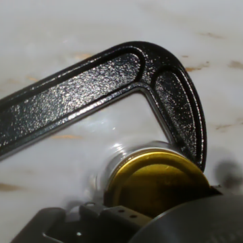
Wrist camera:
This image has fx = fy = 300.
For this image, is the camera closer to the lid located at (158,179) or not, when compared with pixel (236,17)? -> Yes.
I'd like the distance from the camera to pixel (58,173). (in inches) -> I'd estimate 11.1 inches.
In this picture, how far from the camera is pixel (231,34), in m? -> 0.305 metres from the camera.
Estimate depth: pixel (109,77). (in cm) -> About 28.0 centimetres.
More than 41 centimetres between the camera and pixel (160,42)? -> No.
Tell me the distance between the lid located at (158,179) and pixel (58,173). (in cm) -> Approximately 11.3 centimetres.
